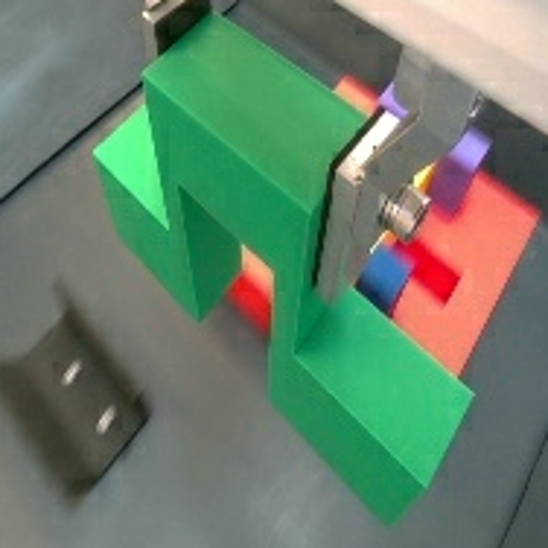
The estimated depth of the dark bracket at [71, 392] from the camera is 39.9 cm.
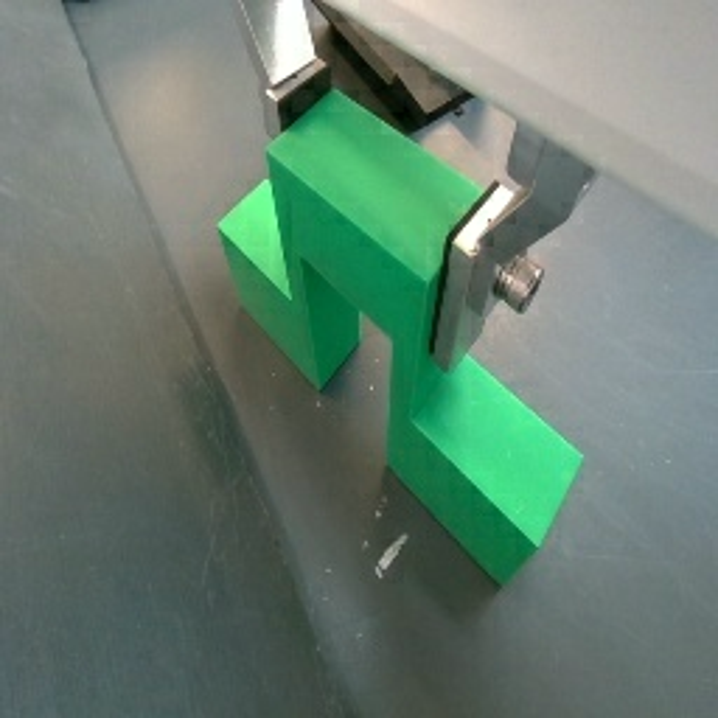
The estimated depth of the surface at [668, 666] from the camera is 15.9 cm.
